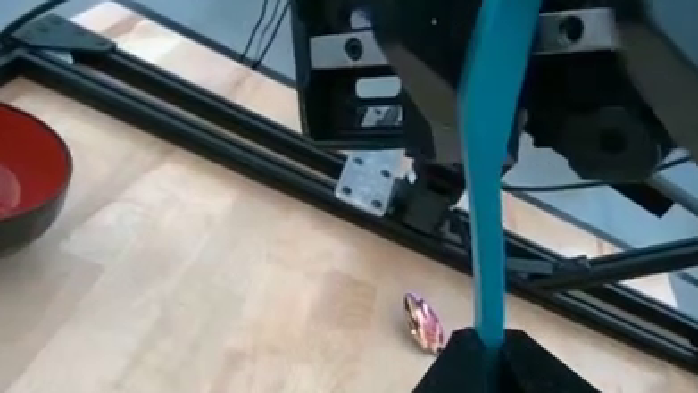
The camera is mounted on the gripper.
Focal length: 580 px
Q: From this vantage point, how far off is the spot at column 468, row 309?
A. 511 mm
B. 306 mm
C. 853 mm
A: A
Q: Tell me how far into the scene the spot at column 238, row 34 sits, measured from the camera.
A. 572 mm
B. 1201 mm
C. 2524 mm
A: C
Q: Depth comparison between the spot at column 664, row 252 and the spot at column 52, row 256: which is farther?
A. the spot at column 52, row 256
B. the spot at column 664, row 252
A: B
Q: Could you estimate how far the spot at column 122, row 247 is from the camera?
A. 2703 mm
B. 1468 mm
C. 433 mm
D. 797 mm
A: C
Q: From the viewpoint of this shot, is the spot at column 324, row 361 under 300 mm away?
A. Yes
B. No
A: B
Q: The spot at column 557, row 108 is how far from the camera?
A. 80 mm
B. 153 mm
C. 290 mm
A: B
